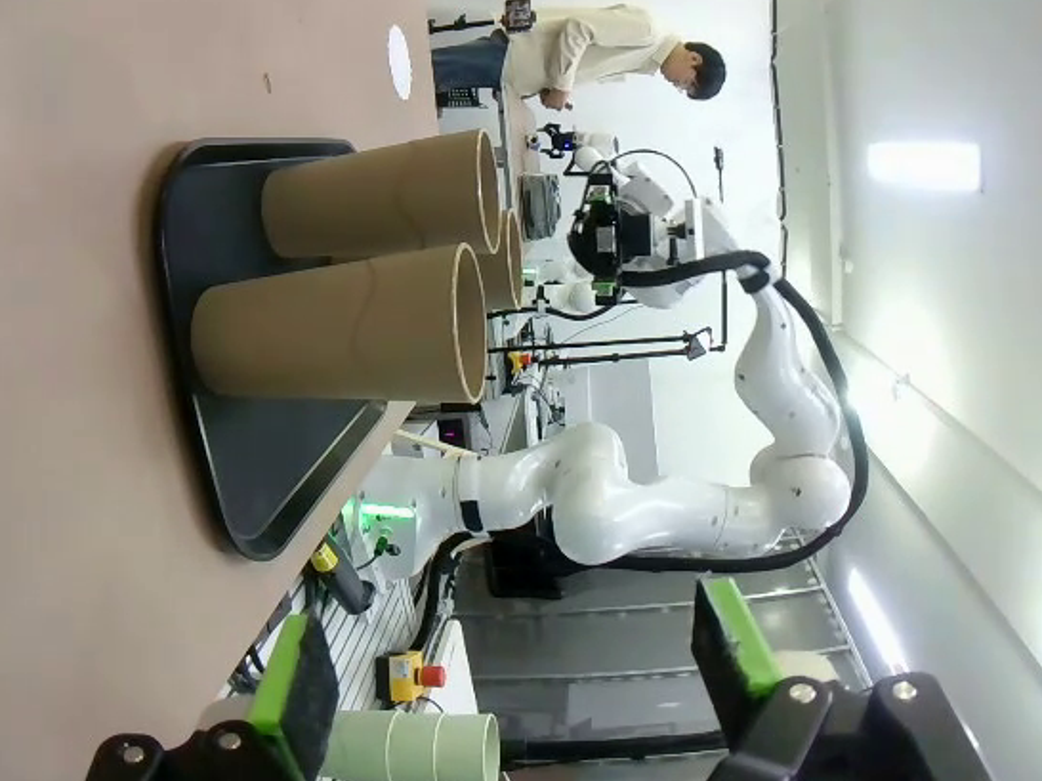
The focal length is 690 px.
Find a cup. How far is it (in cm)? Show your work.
Pixel: (388, 327)
Opposite edges: (338, 266), (338, 398)
Span in pixels = 398 - 266 = 132 px
Physical span: about 7.0 cm
Depth = focal length * physical span / span in pixels = 690 * 7.0 / 132 = 36.6 cm
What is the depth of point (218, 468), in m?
0.375
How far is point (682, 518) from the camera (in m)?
0.885
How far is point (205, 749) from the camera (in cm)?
8.4
